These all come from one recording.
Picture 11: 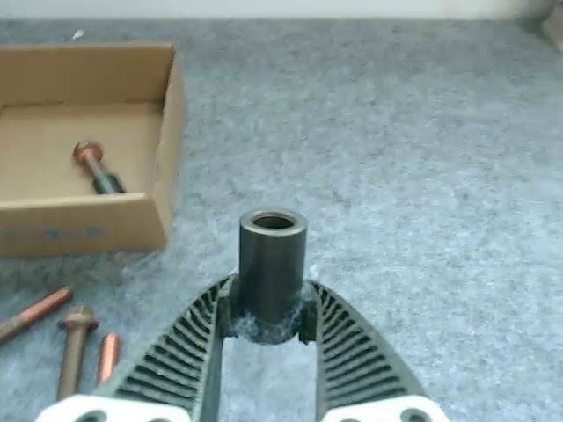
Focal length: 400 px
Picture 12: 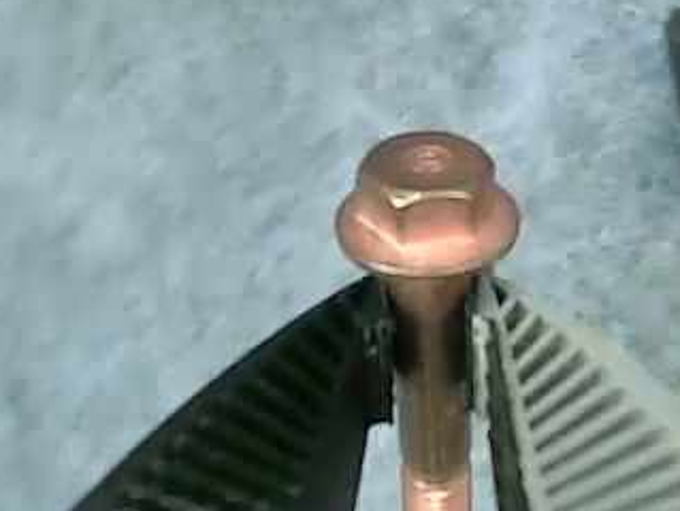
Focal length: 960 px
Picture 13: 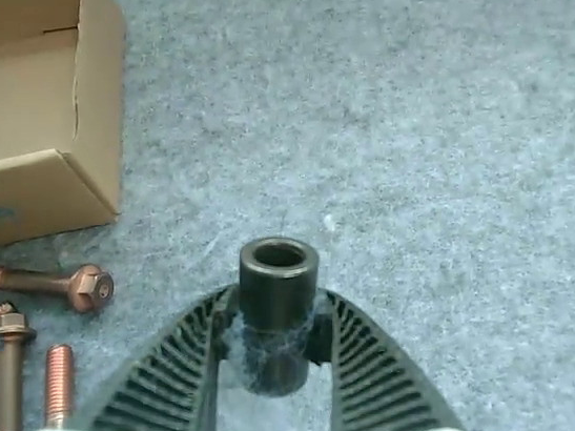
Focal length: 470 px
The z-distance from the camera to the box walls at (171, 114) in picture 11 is 11.0 inches.
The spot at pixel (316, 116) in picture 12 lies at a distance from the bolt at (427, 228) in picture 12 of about 2.2 inches.
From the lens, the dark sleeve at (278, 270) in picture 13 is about 4.0 inches away.
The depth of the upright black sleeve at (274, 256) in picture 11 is 4.0 inches.
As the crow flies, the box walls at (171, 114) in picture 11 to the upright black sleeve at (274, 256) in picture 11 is 8.3 inches.
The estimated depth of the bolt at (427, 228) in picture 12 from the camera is 4.2 inches.
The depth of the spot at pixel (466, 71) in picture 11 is 15.2 inches.
